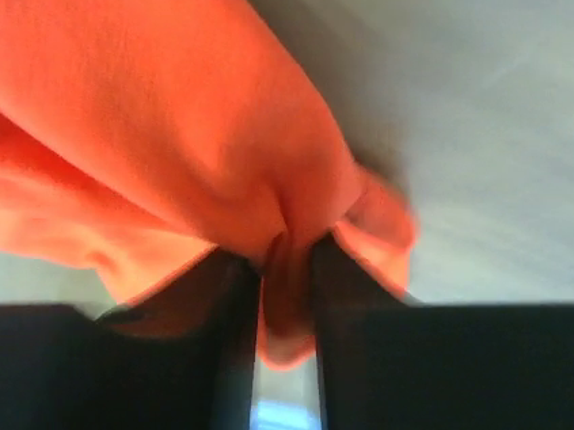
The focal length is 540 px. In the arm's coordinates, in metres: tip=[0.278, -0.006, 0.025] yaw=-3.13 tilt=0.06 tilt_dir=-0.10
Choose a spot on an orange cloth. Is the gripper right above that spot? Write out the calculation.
Orange cloth: at (82, 99)
Where the gripper would land: (286, 193)
Offset right in the image ≈ -0.035 m
Offset up in the image ≈ 0.056 m
Image right, in the arm's axes = (cos(yaw), sin(yaw)) = (cos(-3.13), sin(-3.13)) = (-1.000, -0.012)
Image up, in the arm's axes = (-sin(yaw), cos(yaw)) = (0.012, -1.000)
Move = offset right × image right + offset up × image up = -0.035 × (-1.000, -0.012) + 0.056 × (0.012, -1.000) = (0.036, -0.056) m
New position = tip + move = (0.278, -0.006) + (0.036, -0.056) = (0.314, -0.062) m
Distance to move = √(0.036² + (-0.056)²) = 0.067 m
Lined up (within 0.02 m)? 0.067 ≥ 0.02, so no
